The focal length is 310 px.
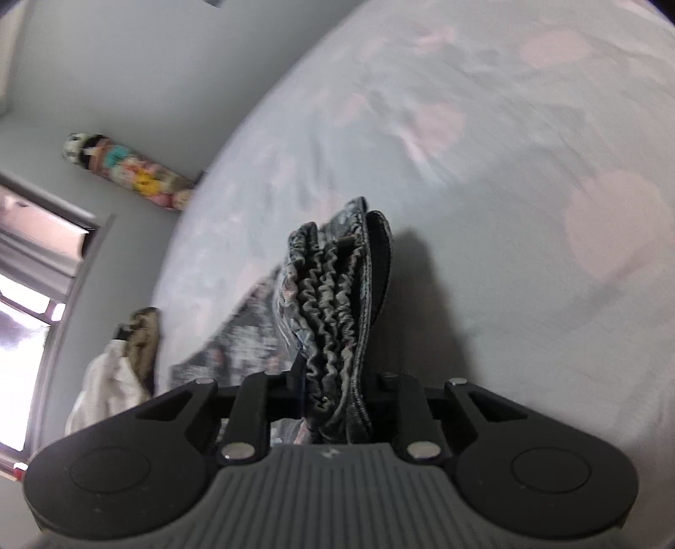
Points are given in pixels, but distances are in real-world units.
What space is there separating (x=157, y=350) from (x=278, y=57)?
1.624 meters

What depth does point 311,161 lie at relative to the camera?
417mm

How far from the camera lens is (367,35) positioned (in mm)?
521

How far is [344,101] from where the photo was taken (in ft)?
1.406

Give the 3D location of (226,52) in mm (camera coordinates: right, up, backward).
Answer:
(-597, 1303, -1403)

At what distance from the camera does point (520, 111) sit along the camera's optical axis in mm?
178

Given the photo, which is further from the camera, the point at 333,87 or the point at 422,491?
the point at 333,87

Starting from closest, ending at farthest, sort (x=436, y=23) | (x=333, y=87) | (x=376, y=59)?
(x=436, y=23), (x=376, y=59), (x=333, y=87)

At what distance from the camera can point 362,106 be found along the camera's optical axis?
37.4 centimetres

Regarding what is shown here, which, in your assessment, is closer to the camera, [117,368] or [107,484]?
[107,484]

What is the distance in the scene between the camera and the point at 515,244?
6.11 inches

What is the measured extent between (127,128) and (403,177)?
2337 millimetres

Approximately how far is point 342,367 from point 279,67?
1887 mm

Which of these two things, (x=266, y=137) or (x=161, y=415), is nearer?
(x=161, y=415)

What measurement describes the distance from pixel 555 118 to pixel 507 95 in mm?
57

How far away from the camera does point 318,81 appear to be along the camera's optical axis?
1.959 feet

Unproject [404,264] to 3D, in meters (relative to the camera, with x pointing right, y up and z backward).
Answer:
(0.053, 0.010, -0.216)

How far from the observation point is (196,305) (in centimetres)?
54.7

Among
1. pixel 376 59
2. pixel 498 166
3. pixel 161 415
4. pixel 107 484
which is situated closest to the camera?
pixel 107 484

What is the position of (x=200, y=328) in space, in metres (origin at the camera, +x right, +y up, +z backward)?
(-0.213, -0.083, -0.485)

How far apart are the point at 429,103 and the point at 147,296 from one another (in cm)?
213.7

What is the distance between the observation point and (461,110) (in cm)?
22.8

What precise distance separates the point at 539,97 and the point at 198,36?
1926 millimetres
